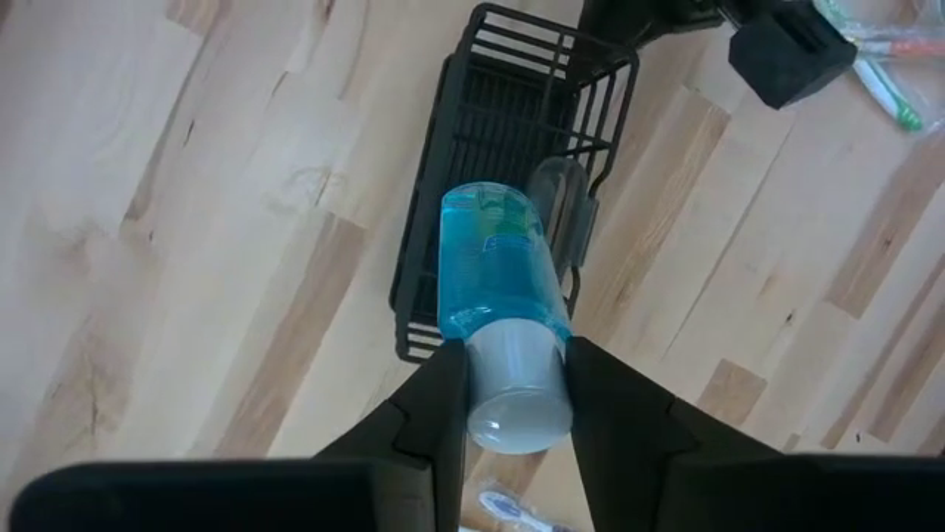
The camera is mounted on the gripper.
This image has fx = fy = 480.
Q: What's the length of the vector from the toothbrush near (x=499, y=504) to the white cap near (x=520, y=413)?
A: ~11 in.
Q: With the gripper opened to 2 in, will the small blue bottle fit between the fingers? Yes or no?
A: Yes.
